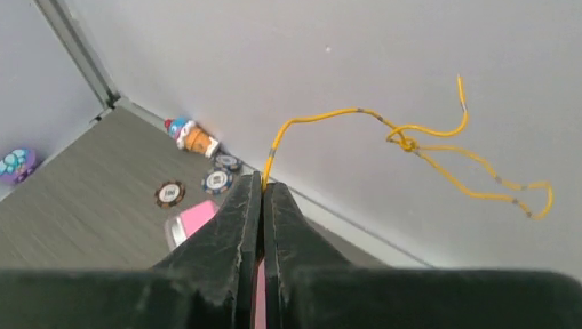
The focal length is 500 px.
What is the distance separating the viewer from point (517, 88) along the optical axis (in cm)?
28.7

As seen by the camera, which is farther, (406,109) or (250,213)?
(406,109)

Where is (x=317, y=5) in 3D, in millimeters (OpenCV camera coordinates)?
(18, -114, 347)

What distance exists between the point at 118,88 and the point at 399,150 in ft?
1.792

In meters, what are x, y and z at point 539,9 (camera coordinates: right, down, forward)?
(0.123, -0.077, 0.245)

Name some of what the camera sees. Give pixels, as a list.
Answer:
- yellow-orange cable (409, 144)

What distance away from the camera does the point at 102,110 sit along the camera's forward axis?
2.693 feet

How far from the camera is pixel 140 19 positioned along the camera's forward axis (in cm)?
55.6

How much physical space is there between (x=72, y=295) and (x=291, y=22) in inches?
14.40

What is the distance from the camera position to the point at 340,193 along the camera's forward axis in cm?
53.1

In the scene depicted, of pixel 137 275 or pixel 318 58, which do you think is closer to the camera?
pixel 137 275

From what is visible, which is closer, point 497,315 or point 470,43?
point 497,315

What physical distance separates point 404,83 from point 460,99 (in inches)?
1.63

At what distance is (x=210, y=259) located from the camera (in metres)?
0.085

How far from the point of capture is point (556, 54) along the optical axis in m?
0.256

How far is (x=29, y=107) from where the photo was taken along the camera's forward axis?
2.376ft

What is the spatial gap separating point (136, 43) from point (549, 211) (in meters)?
0.493

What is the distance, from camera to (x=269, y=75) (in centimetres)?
45.8
